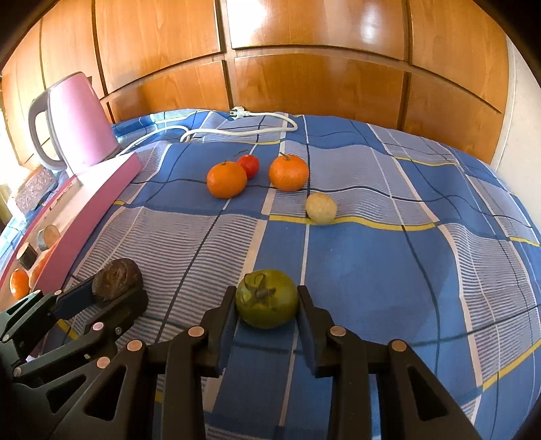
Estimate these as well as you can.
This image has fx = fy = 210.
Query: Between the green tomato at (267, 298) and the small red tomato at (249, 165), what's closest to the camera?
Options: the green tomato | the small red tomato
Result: the green tomato
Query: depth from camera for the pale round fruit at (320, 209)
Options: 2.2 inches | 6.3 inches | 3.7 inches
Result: 6.3 inches
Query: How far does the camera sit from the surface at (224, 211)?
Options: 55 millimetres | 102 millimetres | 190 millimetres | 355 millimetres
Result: 190 millimetres
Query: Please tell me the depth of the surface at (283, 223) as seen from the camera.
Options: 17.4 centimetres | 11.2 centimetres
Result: 17.4 centimetres
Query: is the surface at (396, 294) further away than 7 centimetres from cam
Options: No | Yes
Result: Yes
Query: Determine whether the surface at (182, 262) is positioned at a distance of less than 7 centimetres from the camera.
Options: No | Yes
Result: No
